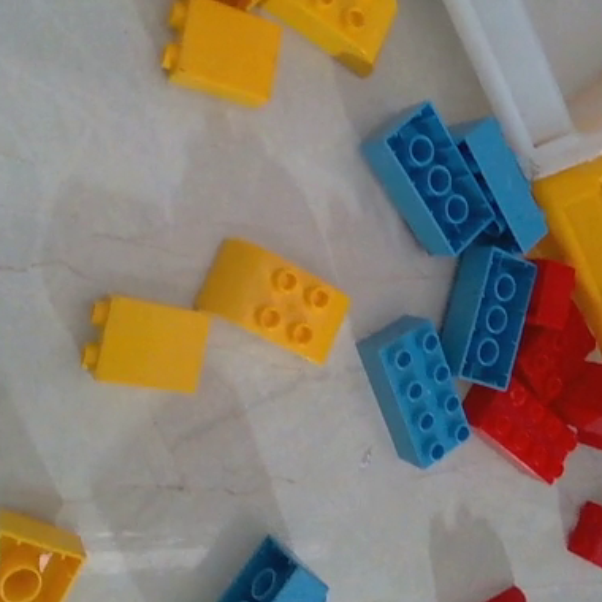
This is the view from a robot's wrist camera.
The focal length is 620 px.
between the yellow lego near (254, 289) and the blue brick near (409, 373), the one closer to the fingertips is the yellow lego.
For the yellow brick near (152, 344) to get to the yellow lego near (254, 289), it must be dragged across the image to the right.
